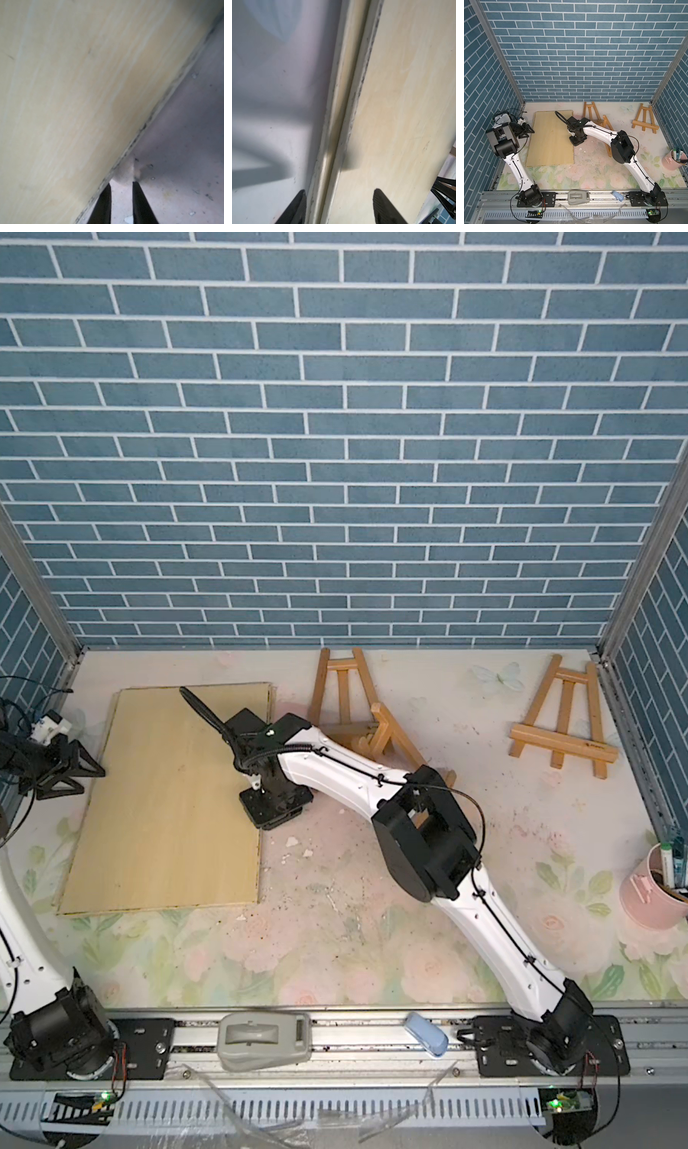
[INFO] fingertip line-up move for the board located at [34, 97]: Left: 0.047 m, up: 0.065 m
[INFO] the board located at [34, 97] distance from viewpoint: 0.070 m
